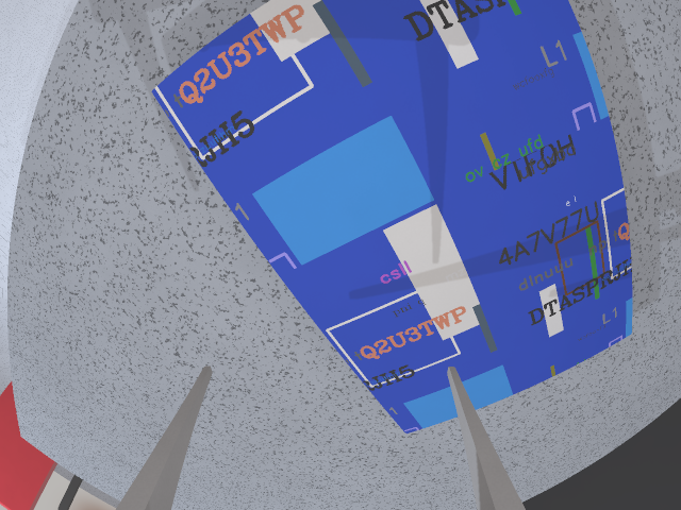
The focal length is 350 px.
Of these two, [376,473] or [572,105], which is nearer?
[572,105]

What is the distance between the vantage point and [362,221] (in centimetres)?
14.8

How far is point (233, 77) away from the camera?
121 mm

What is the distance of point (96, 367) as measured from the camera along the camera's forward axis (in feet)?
0.810

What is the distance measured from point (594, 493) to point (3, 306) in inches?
91.70

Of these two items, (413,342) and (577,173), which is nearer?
(577,173)

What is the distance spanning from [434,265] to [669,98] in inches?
6.94

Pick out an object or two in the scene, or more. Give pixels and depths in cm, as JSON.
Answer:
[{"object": "book", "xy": [421, 185], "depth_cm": 13.9}]

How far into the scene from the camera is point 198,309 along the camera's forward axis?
0.206 metres

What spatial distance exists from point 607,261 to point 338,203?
0.144 m

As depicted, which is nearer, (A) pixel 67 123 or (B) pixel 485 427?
(A) pixel 67 123

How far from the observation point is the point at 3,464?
0.647m

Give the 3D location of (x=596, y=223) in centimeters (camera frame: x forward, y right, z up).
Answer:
(14.1, 12.5, 1.5)

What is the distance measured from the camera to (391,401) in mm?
202

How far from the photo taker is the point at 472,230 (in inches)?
5.78

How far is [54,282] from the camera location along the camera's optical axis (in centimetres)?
20.5

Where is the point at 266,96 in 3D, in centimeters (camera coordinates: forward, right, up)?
(12.4, -2.8, 6.1)

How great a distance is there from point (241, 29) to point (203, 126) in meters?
0.042
